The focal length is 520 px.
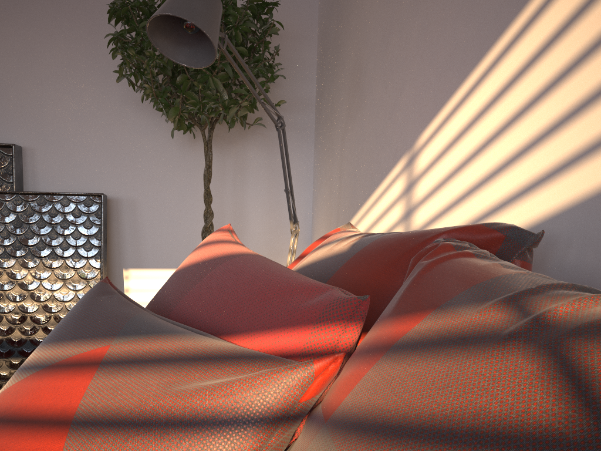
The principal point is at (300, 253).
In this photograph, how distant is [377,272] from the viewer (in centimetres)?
81

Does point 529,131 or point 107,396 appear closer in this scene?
point 107,396

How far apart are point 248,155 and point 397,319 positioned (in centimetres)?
236

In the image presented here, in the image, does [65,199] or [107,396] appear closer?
[107,396]

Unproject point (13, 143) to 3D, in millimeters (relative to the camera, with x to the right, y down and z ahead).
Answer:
(-1444, -555, 2611)

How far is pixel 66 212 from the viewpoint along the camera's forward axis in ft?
8.29

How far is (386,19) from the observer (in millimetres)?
1597

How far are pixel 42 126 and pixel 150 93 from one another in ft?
2.26

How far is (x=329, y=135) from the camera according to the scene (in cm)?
243

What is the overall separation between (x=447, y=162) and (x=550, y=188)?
15.1 inches

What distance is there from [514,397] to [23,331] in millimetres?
2637

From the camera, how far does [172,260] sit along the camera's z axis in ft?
9.20

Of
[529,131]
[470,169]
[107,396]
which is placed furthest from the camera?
[470,169]

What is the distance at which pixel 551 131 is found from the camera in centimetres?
79

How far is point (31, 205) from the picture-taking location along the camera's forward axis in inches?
98.7

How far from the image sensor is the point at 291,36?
2.74 metres

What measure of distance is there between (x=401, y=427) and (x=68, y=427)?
379 millimetres

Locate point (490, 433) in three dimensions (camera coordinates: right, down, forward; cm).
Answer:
(12, 11, 32)

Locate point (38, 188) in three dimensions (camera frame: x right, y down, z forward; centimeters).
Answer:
(-134, -34, 266)

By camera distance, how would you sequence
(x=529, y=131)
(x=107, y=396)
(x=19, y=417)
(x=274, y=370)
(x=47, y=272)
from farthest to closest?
1. (x=47, y=272)
2. (x=529, y=131)
3. (x=19, y=417)
4. (x=107, y=396)
5. (x=274, y=370)

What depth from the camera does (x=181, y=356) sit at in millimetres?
613

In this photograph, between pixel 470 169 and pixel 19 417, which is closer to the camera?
pixel 19 417

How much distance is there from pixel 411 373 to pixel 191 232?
247cm
